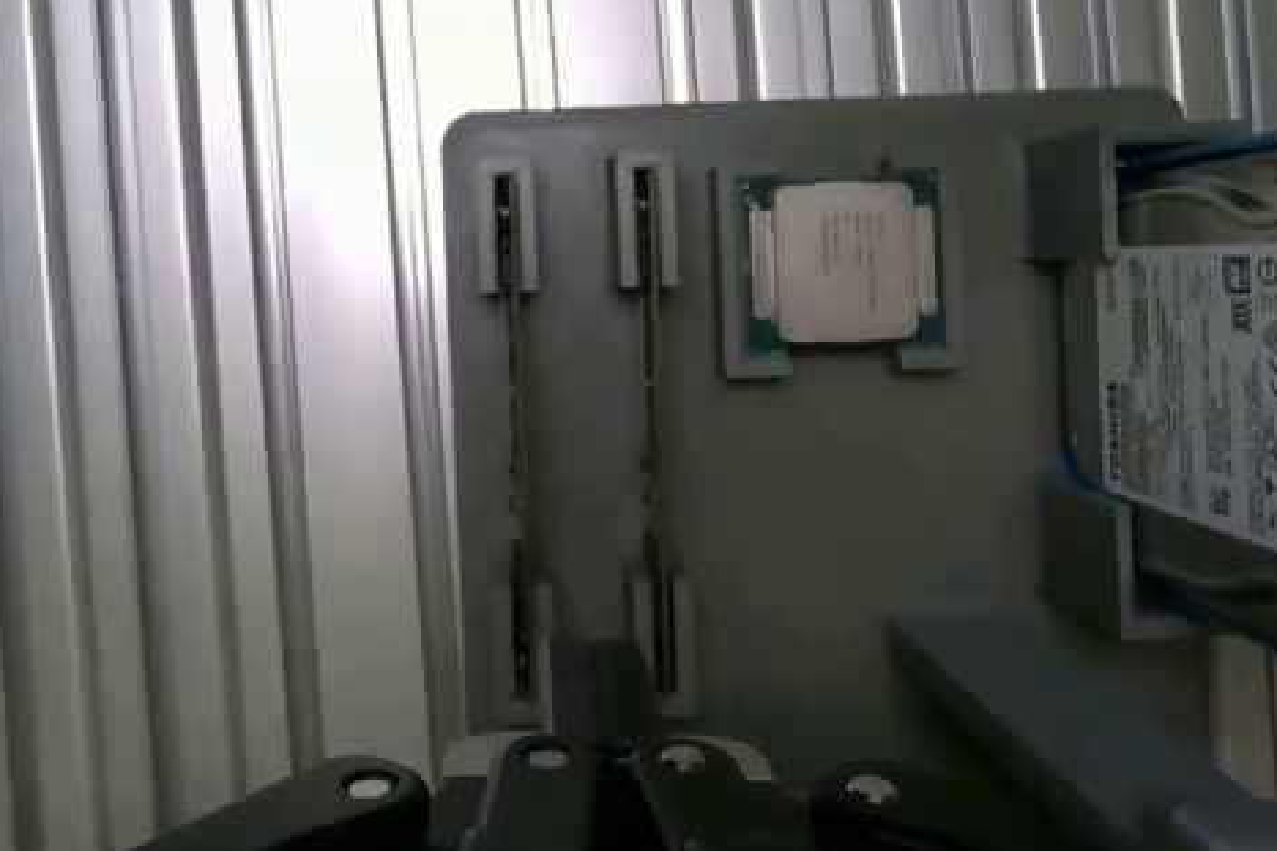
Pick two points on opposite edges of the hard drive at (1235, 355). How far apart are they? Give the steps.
True span ≈ 10.6 cm
Edges: (1235, 138), (1235, 627)
Span in the image = 627 - 138 = 489 px
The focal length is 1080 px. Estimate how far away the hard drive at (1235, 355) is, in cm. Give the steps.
Depth = focal length * true span / span in the image = 1080 * 10.6 / 489 = 23.4 cm
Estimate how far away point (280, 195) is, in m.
0.305
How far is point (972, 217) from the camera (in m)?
0.297
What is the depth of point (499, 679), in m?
0.279
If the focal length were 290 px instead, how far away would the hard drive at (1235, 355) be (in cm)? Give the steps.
Depth = focal length * true span / span in the image = 290 * 10.6 / 489 = 6.3 cm
